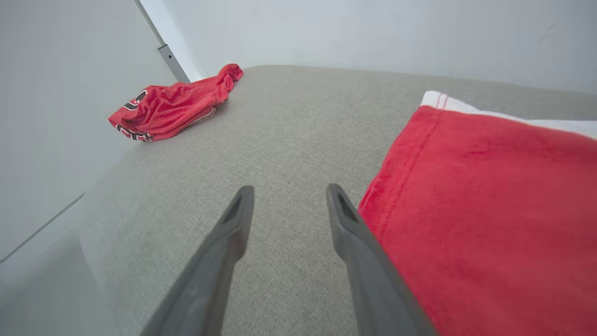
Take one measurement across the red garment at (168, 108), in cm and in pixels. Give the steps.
True size ≈ 20.3 cm
Edges: (112, 124), (227, 93)
Apparent size = √((227 − 112)² + (124 − 93)²) = 119 px
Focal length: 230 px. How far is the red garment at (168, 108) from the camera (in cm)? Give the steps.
Depth = focal length × true size / apparent size = 230 × 20.3 / 119 = 39.2 cm
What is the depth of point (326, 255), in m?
0.180
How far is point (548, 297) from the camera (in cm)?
9.3
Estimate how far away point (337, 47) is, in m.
0.546
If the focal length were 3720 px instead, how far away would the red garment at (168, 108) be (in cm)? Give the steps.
Depth = focal length × true size / apparent size = 3720 × 20.3 / 119 = 634.6 cm
